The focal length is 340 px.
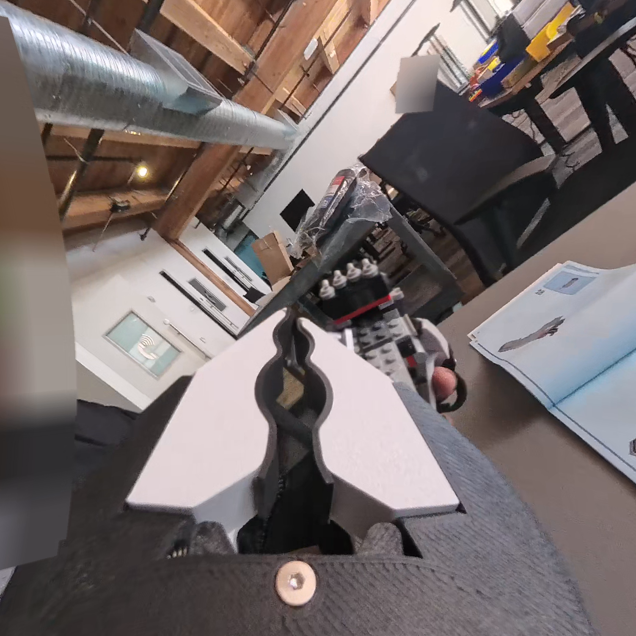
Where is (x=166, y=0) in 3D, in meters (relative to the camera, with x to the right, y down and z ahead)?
(-1.303, -2.632, 3.088)

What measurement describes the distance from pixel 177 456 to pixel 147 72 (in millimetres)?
3218

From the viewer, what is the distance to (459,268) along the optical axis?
257.2 centimetres

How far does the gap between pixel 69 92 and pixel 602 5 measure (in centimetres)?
240.2

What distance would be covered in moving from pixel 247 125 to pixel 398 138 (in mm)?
4095

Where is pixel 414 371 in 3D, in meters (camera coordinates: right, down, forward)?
(0.052, 0.032, 0.190)

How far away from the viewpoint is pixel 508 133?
3.848ft

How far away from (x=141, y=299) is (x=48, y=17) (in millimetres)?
2961

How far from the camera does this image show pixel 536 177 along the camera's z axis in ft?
2.411

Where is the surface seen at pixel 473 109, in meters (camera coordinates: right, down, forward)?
(0.491, -0.653, 1.211)

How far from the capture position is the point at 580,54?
149.3cm

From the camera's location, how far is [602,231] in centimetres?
40.8

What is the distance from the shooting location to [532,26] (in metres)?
1.334

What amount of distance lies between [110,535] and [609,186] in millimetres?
1278

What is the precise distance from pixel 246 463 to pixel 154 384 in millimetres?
4625

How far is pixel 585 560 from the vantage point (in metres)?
0.192

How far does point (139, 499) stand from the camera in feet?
0.196

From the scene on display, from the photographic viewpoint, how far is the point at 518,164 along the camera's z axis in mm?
1138
